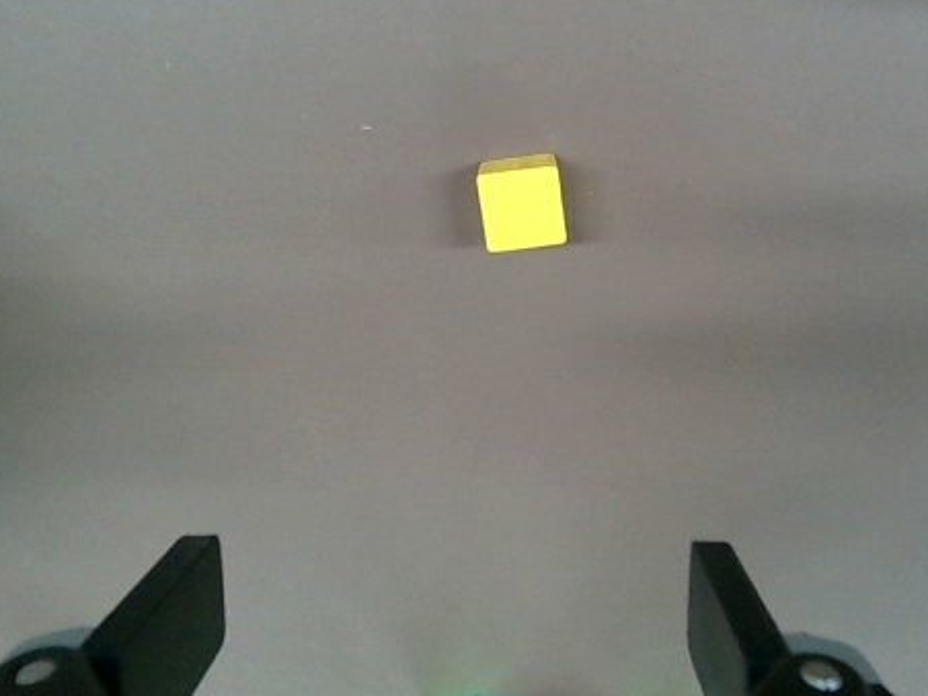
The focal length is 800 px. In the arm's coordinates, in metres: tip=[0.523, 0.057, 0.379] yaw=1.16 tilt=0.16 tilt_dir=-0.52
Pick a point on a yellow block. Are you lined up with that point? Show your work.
Yellow block: at (522, 208)
Going straight down, the gripper lands at: (501, 219)
Gap right in the image ~ 0.013 m
Gap up in the image ~ 0.007 m
Image right, in the arm's axes = (cos(yaw), sin(yaw)) = (cos(1.16), sin(1.16)) = (0.399, 0.917)
Image up, in the arm's axes = (-sin(yaw), cos(yaw)) = (-0.917, 0.399)
Move = gap right * image right + gap up * image up = 0.013 * (0.399, 0.917) + 0.007 * (-0.917, 0.399) = (-0.001, 0.015) m
Goal = tip + move = (0.523, 0.057) + (-0.001, 0.015) = (0.522, 0.072) m
Length of the move = sqrt((-0.001)**2 + 0.015**2) = 0.015 m
Lined up (within 0.02 m)? 0.015 < 0.02, so yes
